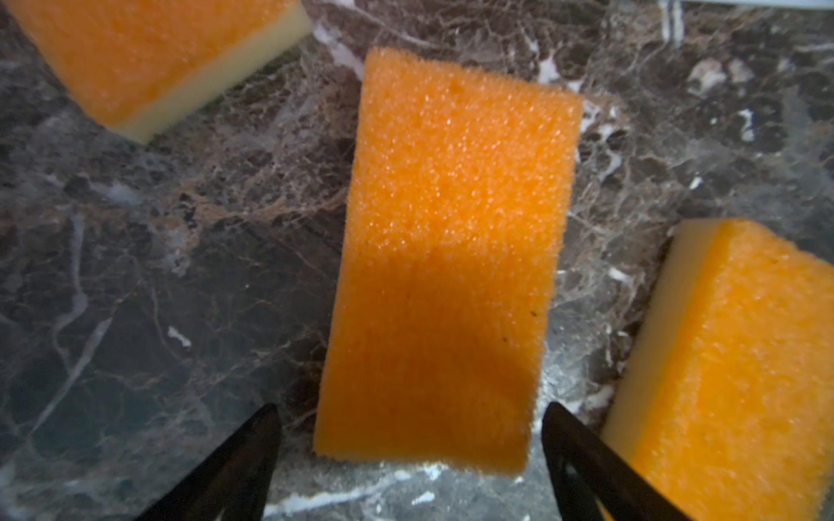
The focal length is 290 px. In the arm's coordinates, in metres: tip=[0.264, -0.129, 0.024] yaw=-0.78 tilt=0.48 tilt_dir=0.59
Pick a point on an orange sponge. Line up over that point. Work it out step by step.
Orange sponge: at (458, 201)
Where the gripper would land: (409, 418)
Gap right in the image ~ 0.014 m
Gap up in the image ~ 0.066 m
Image right, in the arm's axes = (cos(yaw), sin(yaw)) = (cos(-0.78), sin(-0.78)) = (0.711, -0.703)
Image up, in the arm's axes = (-sin(yaw), cos(yaw)) = (0.703, 0.711)
Move = gap right * image right + gap up * image up = 0.014 * (0.711, -0.703) + 0.066 * (0.703, 0.711) = (0.056, 0.037) m
New position = tip + move = (0.264, -0.129) + (0.056, 0.037) = (0.320, -0.092) m
Length of the move = sqrt(0.056**2 + 0.037**2) = 0.067 m
Lined up before moving (within 0.02 m)? 0.067 >= 0.02, so no
